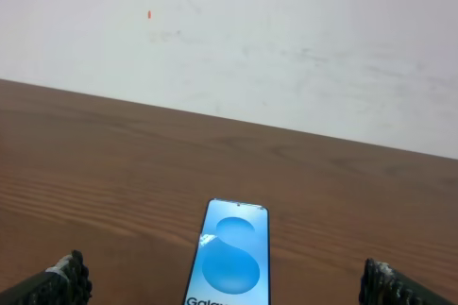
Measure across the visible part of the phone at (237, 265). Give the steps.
Actual span ≈ 7.3 cm
Edge pixels: (195, 259), (270, 270)
Span in the image = √((270 − 195)² + (270 − 259)²) = 76 px
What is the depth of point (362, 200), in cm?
43.7
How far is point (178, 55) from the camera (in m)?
0.559
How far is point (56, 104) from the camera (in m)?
0.560
